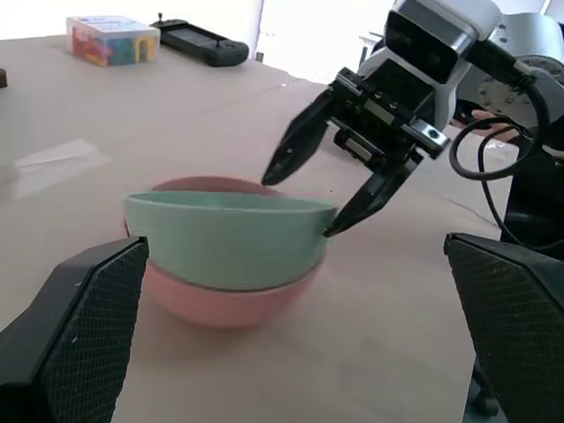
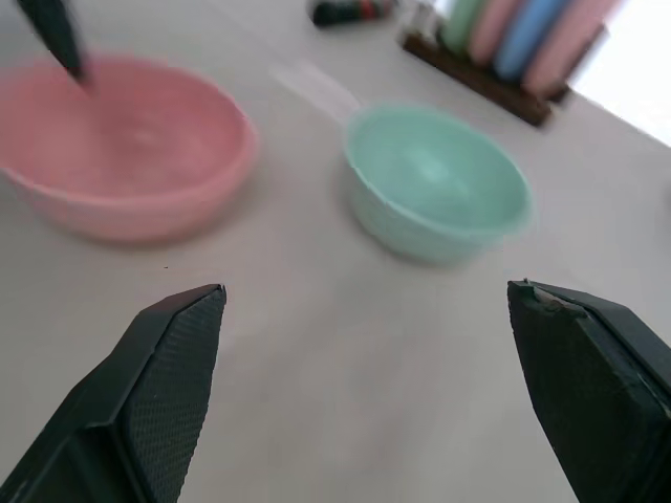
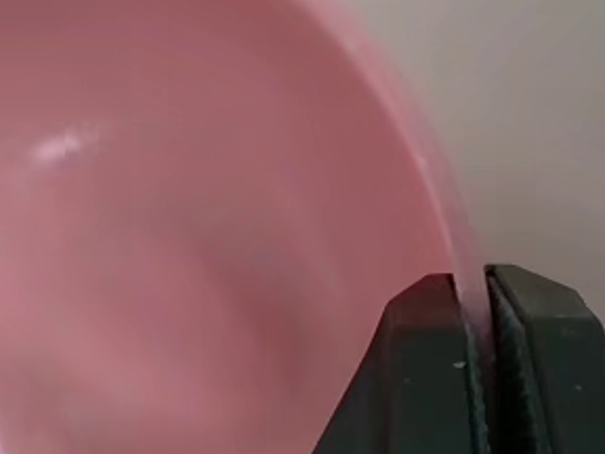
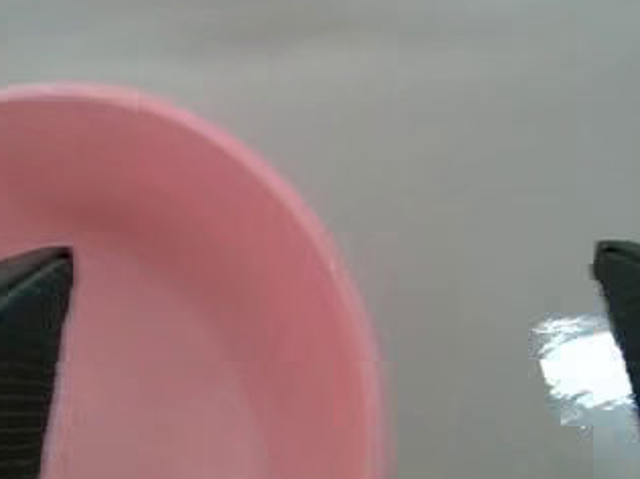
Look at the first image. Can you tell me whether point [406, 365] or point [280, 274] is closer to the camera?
point [280, 274]
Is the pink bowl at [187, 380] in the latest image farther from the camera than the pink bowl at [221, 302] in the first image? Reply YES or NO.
NO
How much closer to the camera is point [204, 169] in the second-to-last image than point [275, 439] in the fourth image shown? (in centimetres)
3.5 cm
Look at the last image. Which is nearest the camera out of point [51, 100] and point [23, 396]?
point [23, 396]
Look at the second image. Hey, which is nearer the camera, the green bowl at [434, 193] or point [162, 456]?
point [162, 456]
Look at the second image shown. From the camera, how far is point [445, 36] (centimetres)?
about 51.1 cm
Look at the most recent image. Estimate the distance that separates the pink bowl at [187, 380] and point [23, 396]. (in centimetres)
about 10.1 cm
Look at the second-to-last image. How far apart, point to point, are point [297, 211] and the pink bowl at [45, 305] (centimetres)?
about 5.5 cm
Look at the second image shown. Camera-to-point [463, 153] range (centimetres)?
about 32.4 cm
